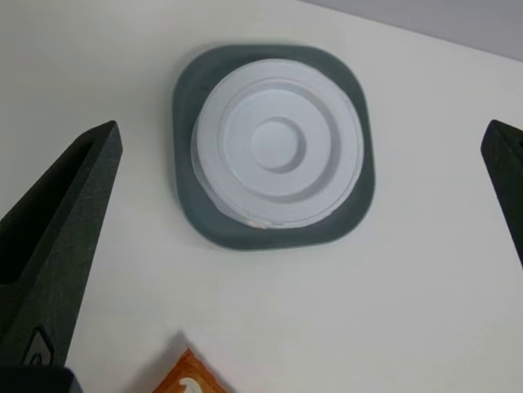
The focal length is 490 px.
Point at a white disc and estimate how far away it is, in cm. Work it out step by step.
Position in the image: (279, 137)
Opposite edges: (192, 143), (362, 143)
Span in pixels = 362 - 192 = 170 px
Physical span: about 11.3 cm
Distance from the camera = focal length * physical span / span in pixels = 490 * 11.3 / 170 = 32.6 cm
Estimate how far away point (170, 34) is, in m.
0.343
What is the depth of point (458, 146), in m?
0.383
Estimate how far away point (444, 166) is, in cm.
37.7
